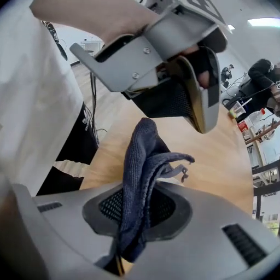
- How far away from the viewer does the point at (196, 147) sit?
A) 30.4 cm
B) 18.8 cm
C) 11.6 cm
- B
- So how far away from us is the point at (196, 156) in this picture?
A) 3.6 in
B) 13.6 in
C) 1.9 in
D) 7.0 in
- D
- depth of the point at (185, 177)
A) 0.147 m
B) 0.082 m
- A
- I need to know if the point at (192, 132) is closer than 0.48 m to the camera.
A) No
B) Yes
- B
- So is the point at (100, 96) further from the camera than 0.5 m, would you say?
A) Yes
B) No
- A
